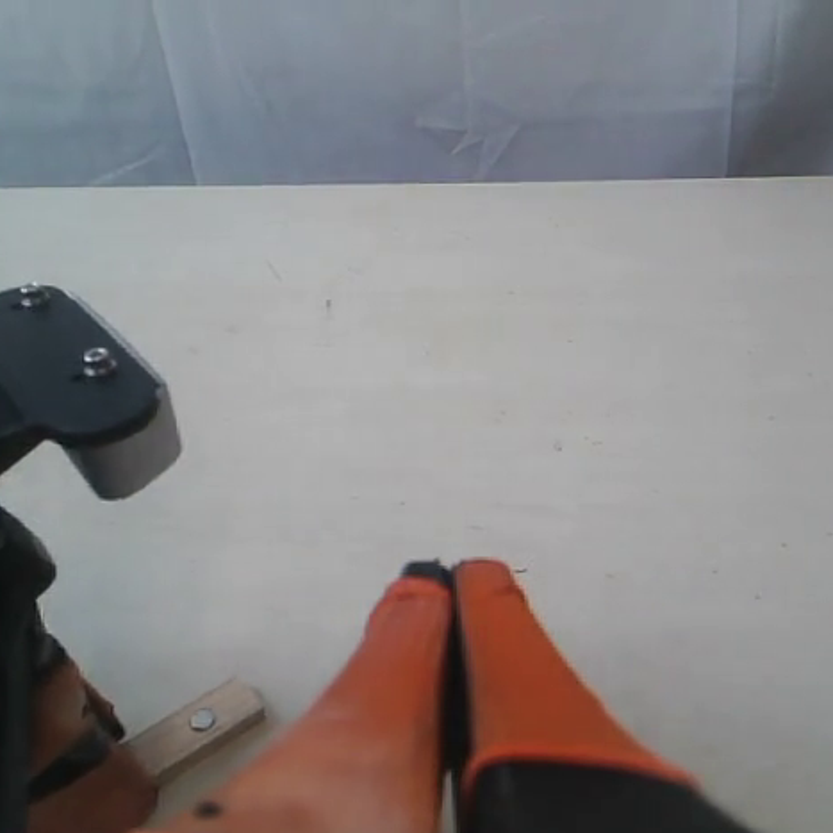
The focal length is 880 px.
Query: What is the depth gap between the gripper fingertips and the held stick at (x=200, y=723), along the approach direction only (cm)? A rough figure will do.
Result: 14 cm
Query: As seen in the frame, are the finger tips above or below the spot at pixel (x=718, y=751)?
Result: above
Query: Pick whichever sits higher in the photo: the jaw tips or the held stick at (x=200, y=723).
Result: the jaw tips
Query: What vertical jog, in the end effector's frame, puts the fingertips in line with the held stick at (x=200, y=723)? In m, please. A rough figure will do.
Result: down 0.14 m
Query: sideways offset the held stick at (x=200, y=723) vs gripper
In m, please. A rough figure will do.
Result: left 0.08 m
